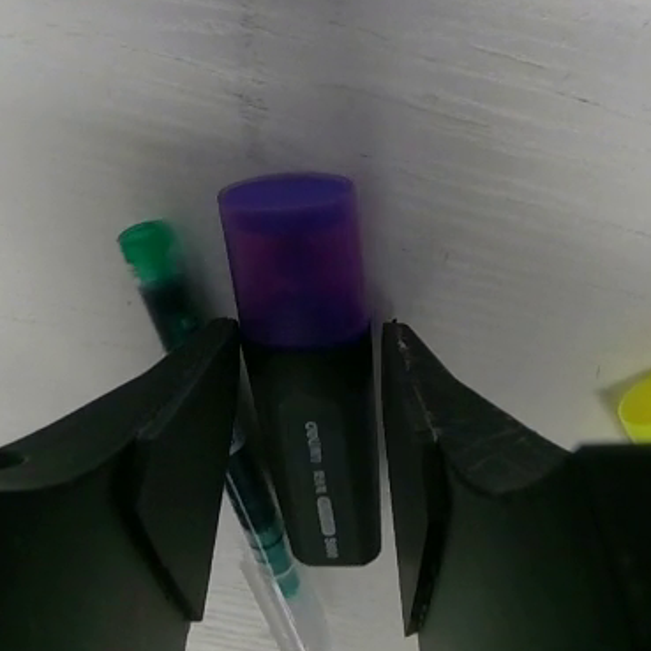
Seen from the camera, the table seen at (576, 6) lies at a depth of 12 centimeters.
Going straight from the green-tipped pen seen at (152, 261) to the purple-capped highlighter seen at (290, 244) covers 3 centimeters.
